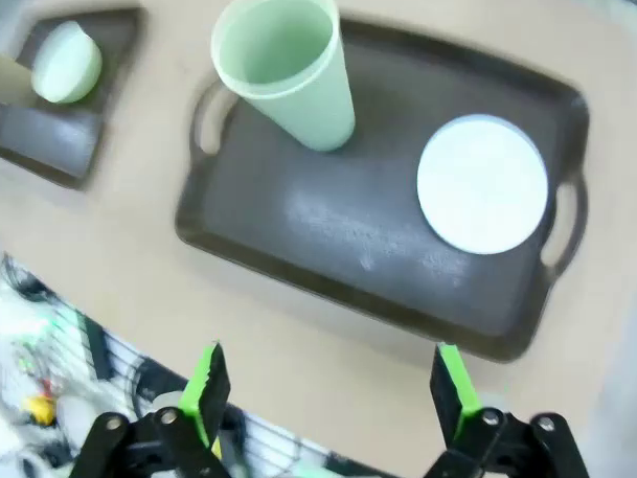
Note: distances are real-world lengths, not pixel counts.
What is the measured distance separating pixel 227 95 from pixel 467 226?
30.4 cm

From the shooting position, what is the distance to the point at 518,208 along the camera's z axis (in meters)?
0.291

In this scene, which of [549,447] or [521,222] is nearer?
[549,447]

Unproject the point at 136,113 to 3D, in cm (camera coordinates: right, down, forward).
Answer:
(-24.4, -16.9, 45.2)

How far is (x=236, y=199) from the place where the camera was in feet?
1.337

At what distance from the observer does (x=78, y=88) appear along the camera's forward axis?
17.03 inches

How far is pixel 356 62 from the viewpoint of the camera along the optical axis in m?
0.382

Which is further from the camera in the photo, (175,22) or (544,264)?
(175,22)

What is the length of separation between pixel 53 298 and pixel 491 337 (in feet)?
2.615

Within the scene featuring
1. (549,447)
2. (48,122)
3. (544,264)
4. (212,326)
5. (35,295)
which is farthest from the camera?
(35,295)

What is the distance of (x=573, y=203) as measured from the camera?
307mm

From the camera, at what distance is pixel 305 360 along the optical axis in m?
0.387

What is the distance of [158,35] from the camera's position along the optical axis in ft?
1.476

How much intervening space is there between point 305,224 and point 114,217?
0.268 meters

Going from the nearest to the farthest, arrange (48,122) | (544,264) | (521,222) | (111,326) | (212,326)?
1. (521,222)
2. (544,264)
3. (212,326)
4. (111,326)
5. (48,122)

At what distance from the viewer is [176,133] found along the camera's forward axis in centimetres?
43.5

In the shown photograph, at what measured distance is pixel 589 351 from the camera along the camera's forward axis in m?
0.315

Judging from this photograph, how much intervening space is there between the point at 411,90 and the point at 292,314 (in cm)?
26.6

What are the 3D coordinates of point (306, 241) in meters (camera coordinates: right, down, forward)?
(-0.012, 0.002, 0.388)

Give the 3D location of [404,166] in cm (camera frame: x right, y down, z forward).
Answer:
(8.5, -7.2, 36.8)

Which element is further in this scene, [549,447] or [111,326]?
[111,326]

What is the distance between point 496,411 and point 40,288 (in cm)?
85.7

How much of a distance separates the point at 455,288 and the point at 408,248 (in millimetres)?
61
